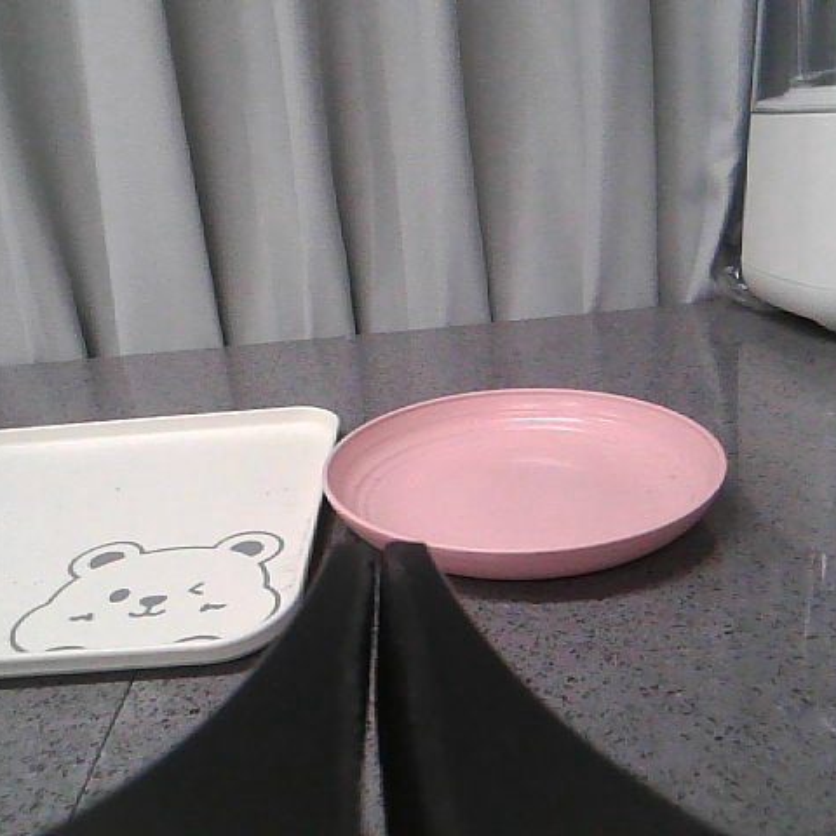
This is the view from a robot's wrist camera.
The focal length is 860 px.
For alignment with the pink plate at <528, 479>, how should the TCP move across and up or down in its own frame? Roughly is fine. Shift 3 inches right and 5 inches down.
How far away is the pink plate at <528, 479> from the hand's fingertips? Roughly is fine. Distance from the fingertips to the pink plate at <528, 479>: 14 inches.
